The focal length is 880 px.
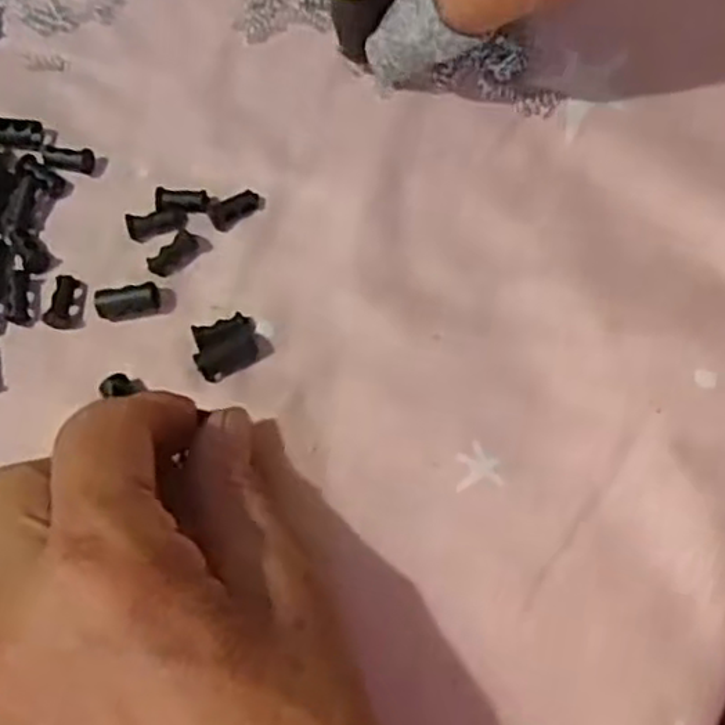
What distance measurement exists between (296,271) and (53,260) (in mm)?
79

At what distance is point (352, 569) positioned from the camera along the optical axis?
0.24m

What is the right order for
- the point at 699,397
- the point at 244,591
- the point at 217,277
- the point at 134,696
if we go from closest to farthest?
the point at 134,696 < the point at 244,591 < the point at 699,397 < the point at 217,277

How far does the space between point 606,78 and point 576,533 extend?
158 mm

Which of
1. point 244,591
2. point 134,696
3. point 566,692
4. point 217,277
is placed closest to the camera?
point 134,696

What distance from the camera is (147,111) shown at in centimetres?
29.9

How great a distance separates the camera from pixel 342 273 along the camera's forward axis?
10.66 inches

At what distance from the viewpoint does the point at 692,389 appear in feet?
0.80

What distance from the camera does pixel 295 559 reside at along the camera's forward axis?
0.20 meters

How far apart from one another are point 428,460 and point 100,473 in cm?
9.9

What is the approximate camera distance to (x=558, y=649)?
226 mm

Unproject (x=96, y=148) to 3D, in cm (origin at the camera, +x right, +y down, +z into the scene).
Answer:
(-9.0, -7.2, 29.4)

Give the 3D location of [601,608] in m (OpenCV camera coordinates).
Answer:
(0.062, 0.064, 0.230)

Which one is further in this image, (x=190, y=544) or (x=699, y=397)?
(x=699, y=397)

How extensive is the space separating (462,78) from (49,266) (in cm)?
15.0

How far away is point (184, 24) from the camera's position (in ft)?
1.03

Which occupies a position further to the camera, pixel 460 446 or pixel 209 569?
pixel 460 446

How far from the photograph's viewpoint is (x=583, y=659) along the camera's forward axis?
22.5cm

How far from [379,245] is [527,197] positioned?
50 mm

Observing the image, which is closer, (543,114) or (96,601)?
(96,601)

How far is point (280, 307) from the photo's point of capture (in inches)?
10.52

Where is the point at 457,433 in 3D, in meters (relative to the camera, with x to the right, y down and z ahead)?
(0.027, 0.020, 0.250)
